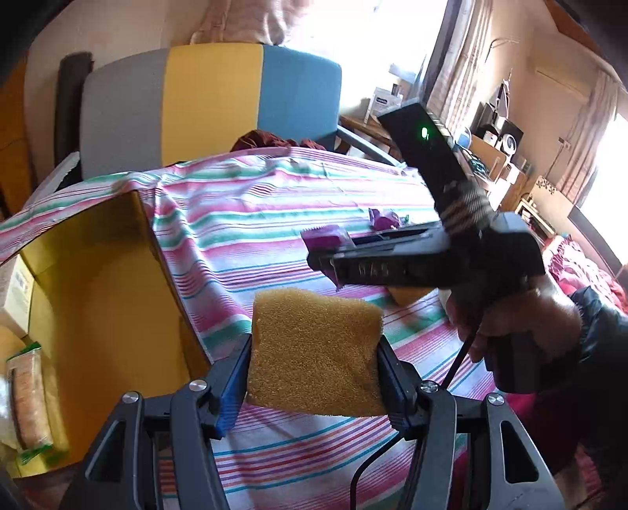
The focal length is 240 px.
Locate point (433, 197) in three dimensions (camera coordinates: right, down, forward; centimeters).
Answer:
(6.2, -3.9, 10.6)

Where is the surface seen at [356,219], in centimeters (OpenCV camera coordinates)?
(7.4, -9.2, 38.7)

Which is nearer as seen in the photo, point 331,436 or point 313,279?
point 331,436

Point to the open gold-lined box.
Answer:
[98,283]

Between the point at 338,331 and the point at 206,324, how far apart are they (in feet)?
0.466

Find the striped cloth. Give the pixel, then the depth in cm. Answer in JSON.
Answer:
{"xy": [243, 220], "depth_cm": 31.3}

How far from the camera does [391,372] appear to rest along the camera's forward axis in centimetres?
8.4

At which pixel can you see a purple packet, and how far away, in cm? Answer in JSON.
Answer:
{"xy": [324, 240], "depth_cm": 20.7}

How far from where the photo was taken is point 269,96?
0.748 metres

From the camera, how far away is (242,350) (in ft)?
0.317

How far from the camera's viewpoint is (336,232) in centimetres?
21.0

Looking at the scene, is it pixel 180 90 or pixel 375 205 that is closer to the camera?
pixel 375 205

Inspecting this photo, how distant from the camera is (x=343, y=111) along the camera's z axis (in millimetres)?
1176

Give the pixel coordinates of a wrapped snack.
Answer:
(28, 400)

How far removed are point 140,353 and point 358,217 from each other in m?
0.361

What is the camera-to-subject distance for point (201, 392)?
0.068 metres

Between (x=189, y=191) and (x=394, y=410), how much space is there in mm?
406

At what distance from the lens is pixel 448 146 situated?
0.304 feet

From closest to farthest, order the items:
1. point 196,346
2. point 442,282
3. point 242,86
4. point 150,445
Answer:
1. point 150,445
2. point 442,282
3. point 196,346
4. point 242,86

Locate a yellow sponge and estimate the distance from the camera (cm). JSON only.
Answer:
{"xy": [316, 353], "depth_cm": 9.8}

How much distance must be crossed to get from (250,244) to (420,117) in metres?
0.229

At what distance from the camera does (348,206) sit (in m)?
0.410
